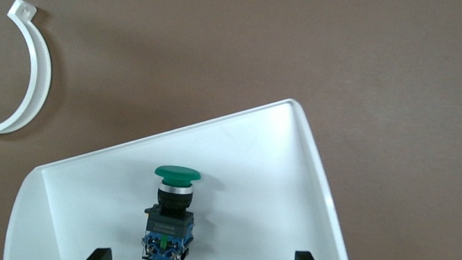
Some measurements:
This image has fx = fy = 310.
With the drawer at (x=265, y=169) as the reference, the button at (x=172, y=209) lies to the left in the picture.
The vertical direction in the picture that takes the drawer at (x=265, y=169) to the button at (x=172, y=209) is down.
